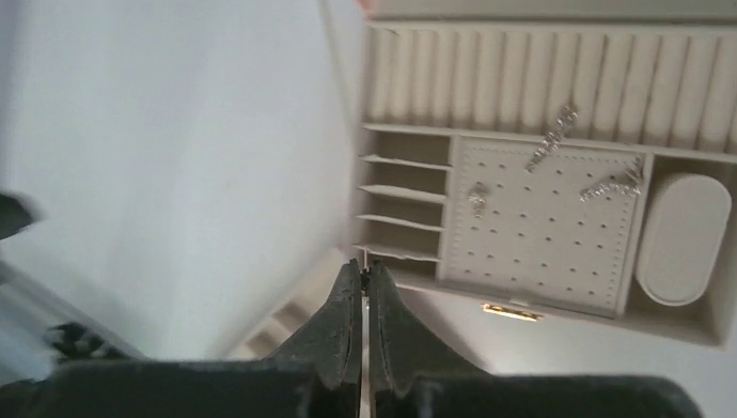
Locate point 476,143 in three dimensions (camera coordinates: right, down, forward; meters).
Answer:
(0.066, -0.040, 0.282)

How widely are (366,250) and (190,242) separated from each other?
233 mm

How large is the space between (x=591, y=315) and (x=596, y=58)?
0.487 ft

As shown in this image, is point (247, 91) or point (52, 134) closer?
point (247, 91)

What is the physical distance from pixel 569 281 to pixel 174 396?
0.913ft

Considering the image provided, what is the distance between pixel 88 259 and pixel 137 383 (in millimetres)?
574

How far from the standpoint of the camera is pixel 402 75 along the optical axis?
297 mm

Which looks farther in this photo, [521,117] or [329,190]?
[329,190]

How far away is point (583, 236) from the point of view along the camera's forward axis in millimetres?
268

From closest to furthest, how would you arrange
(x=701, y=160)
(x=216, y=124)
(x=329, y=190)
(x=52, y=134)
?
(x=701, y=160), (x=329, y=190), (x=216, y=124), (x=52, y=134)

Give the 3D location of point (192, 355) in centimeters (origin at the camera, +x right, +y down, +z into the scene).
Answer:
(-18.6, 15.5, 48.3)

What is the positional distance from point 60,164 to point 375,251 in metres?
0.409

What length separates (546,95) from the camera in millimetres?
272

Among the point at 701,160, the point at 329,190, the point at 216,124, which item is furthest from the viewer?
the point at 216,124

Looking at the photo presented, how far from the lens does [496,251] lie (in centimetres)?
28.7

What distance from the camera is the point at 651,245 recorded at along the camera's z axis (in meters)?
0.247

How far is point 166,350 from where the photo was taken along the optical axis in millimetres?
497

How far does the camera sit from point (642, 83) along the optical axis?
0.829 feet

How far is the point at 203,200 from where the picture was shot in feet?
1.479

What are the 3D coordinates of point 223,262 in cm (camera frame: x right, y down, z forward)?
(-14.2, 5.3, 45.3)

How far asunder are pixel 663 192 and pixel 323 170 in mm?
254

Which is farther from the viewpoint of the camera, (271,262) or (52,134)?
(52,134)

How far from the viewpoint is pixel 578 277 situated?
0.271 meters
